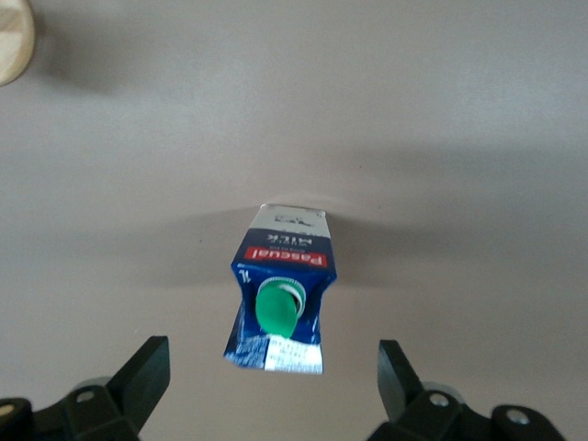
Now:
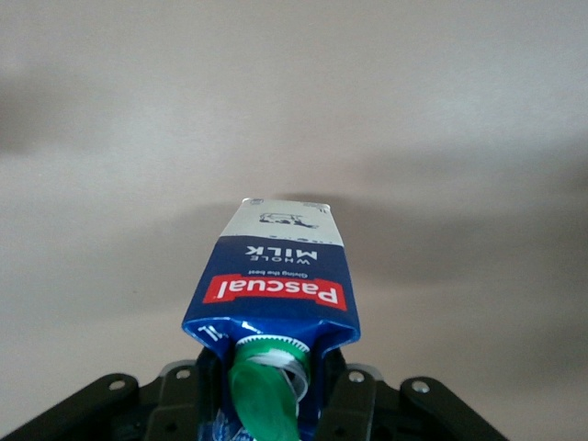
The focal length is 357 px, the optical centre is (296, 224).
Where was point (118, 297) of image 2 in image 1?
[185, 245]
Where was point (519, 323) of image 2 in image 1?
[558, 308]
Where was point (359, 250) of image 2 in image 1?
[421, 224]
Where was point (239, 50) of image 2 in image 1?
[336, 16]
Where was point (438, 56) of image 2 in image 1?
[528, 43]
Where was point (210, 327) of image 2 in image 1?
moved
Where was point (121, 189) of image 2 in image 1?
[202, 142]
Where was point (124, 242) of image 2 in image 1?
[198, 193]
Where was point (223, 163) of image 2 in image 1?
[305, 126]
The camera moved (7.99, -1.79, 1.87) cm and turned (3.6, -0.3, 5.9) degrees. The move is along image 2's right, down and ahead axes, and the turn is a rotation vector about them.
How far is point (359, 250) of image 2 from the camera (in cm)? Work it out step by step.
Match in image 1: (421, 224)
Lens distortion: small
Without the rotation = (421, 224) rotated by (-3.6, 0.3, -5.9) degrees = (424, 233)
Parallax in x = 424 - 359 = 65 px
Pixels from centre = 424 - 296 = 128 px
Depth = (focal length * move right - pixels from centre * move ahead) / parallax = (357 * 7.99 - 128 * 1.87) / 65 = (2852.43 - 239.36) / 65 = 2613.07 / 65 = 40.2 cm
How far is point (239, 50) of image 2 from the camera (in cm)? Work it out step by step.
Match in image 1: (336, 16)
Lens distortion: small
Without the rotation = (336, 16) rotated by (-3.6, 0.3, -5.9) degrees = (317, 42)
Parallax in x = 317 - 239 = 78 px
Pixels from centre = 317 - 296 = 21 px
Depth = (focal length * move right - pixels from centre * move ahead) / parallax = (357 * 7.99 - 21 * 1.87) / 78 = (2852.43 - 39.27) / 78 = 2813.16 / 78 = 36.1 cm
